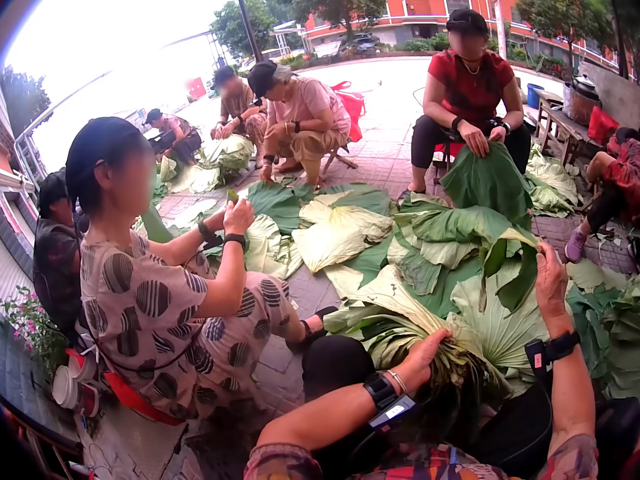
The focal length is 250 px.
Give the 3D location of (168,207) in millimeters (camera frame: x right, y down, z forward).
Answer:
(-1435, -301, 1983)

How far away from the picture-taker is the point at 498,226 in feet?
2.282

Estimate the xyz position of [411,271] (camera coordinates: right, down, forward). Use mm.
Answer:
(339, 120, 870)

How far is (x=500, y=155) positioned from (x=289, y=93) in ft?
3.515

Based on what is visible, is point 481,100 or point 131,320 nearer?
point 131,320

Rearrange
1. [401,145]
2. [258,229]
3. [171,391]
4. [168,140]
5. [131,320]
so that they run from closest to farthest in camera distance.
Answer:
1. [131,320]
2. [171,391]
3. [258,229]
4. [401,145]
5. [168,140]

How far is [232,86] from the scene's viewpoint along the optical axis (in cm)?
158.2

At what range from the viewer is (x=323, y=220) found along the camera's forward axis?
48.81 inches

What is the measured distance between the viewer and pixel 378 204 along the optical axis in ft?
4.064

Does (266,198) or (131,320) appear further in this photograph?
(266,198)

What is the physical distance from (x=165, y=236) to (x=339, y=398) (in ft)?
3.419

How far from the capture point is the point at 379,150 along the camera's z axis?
1.728 m

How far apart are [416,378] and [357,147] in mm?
1803

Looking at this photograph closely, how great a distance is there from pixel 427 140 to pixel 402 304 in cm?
84.5

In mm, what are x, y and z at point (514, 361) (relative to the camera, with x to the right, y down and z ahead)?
(581, 375, 499)

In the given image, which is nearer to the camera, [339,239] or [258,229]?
[339,239]

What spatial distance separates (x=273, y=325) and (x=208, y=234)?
1.179 ft

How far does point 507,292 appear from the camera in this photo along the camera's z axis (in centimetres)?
49.2

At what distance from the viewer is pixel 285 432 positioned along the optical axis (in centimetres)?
25.7

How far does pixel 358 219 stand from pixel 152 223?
0.988 metres

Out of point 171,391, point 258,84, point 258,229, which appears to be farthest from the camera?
point 258,229

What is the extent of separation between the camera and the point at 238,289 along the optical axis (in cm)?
52.5

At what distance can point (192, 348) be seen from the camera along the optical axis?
1.628ft
